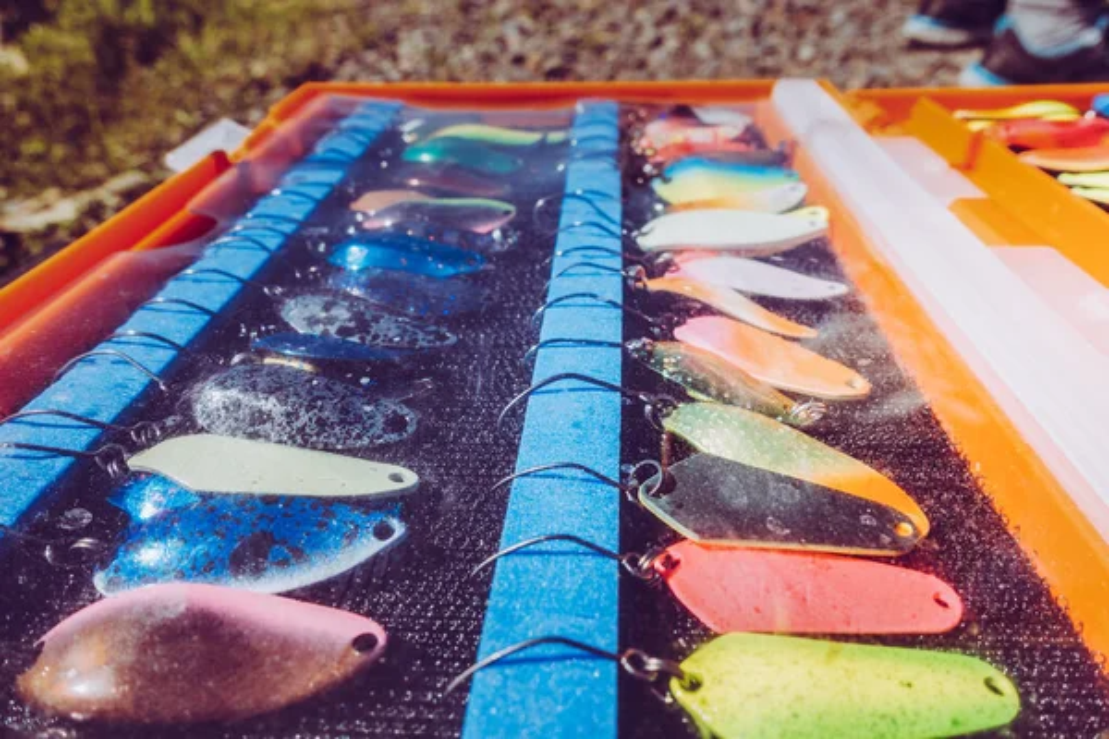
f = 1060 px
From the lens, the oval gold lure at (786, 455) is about 12.5 cm away.
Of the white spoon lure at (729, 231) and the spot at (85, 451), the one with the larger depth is the white spoon lure at (729, 231).
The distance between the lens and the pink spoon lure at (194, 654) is 10.4 cm.
